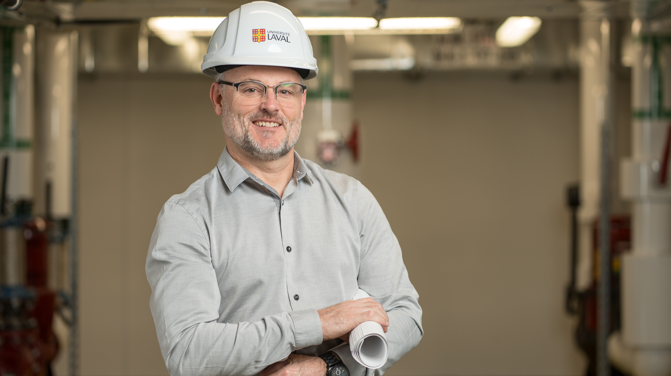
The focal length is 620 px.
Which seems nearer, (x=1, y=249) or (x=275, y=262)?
(x=275, y=262)

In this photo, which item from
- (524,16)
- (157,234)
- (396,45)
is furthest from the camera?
(396,45)

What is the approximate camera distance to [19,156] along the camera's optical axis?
4140 millimetres

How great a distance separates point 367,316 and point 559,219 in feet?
15.7

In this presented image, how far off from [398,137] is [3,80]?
3248mm

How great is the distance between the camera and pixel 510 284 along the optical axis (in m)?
5.68

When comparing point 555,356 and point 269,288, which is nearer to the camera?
point 269,288

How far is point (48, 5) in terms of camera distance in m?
3.12

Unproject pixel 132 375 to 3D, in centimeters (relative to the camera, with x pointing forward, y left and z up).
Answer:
(557, 183, -169)

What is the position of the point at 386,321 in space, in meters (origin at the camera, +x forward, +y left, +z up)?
(1.40, -0.11, -0.30)

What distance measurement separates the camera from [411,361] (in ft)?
18.4

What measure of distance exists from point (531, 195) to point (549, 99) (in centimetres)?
92

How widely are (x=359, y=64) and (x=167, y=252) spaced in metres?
4.06

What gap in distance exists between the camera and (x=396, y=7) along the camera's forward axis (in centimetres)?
323

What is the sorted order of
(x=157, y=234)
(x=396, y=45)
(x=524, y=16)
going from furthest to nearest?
(x=396, y=45) → (x=524, y=16) → (x=157, y=234)

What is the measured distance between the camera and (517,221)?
5723 mm

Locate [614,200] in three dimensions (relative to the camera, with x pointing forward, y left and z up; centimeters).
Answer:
(514, -230, -11)

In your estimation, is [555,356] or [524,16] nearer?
[524,16]

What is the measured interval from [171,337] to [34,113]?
3542 mm

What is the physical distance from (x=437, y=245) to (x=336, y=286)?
4.30 metres

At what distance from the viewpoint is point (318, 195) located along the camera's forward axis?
1617 millimetres

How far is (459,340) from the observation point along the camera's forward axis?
18.6ft

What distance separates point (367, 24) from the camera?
356cm
